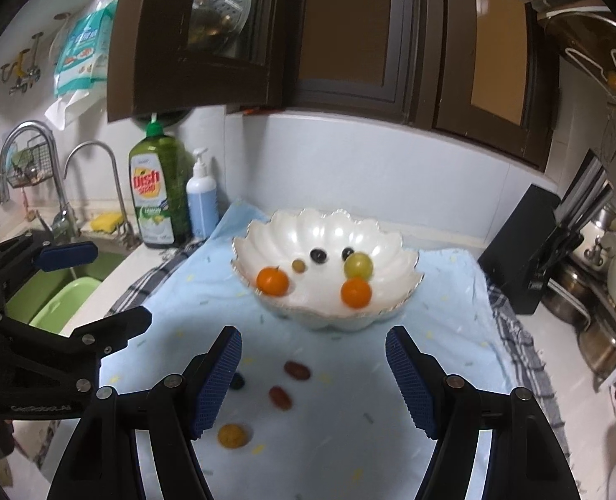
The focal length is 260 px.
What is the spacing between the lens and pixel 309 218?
1.633 feet

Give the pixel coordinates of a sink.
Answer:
(59,293)

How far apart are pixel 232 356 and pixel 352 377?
0.213m

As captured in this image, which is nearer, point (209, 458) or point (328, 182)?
point (209, 458)

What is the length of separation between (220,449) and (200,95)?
1.269ft

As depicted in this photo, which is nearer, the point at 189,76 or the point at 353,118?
the point at 189,76

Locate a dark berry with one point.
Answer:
(238,381)

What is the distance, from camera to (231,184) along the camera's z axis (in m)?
0.510

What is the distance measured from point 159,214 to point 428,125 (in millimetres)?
570

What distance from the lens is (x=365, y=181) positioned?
480mm

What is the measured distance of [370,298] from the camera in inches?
13.93

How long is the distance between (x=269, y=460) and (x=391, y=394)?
0.151 m

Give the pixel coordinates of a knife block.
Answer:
[523,247]

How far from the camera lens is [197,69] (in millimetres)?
230

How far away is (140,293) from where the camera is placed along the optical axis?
352mm

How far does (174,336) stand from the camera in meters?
0.292

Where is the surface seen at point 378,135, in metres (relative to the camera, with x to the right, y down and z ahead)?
(0.129, -0.212, 0.429)

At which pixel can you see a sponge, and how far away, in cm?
(106, 222), 52.5 cm

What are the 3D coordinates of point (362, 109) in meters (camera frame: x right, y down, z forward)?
(0.123, -0.322, 0.518)

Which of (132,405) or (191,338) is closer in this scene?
(132,405)

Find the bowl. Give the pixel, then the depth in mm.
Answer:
[402, 264], 398 mm

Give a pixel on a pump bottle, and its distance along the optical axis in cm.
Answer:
(202, 206), 45.9 cm

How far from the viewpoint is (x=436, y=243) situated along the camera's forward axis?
509mm
